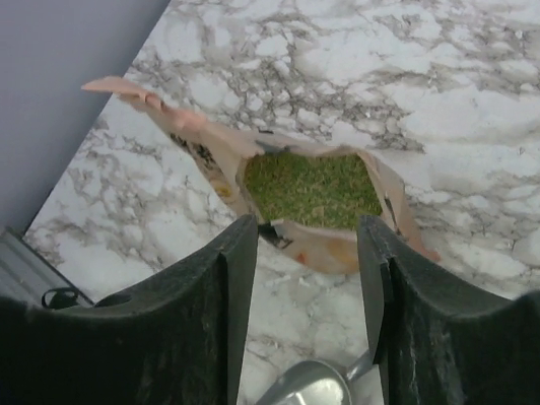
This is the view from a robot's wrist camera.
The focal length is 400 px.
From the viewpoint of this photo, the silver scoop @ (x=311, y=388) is 16.5 inches away.
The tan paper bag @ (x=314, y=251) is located 6.9 inches from the end effector's fingertips.
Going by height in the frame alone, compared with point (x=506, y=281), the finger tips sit higher.
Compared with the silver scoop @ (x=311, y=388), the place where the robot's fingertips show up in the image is higher.
